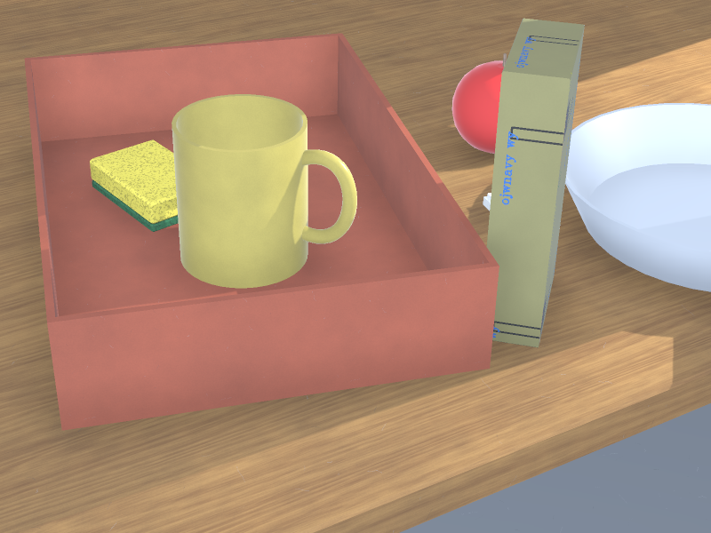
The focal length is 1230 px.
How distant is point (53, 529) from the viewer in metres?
0.64

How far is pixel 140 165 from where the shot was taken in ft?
3.05

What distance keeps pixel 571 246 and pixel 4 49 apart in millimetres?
608

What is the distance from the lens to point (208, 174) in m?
0.79

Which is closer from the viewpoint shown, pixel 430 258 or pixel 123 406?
pixel 123 406

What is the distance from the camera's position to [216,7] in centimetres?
129.6

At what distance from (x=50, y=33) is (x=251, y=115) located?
1.482 feet

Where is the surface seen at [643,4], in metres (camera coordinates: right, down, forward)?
(0.310, -0.282, 1.326)

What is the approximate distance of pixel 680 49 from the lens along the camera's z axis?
1220 mm

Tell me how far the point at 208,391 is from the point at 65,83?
382 mm

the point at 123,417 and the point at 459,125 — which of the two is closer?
the point at 123,417

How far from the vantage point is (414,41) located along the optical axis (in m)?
1.23

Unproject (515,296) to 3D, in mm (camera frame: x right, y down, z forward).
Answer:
(100, 19, 768)

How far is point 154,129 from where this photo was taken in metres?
1.03

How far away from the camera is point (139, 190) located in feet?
2.94

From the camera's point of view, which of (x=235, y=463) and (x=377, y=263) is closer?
(x=235, y=463)

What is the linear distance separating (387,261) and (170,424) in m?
0.22
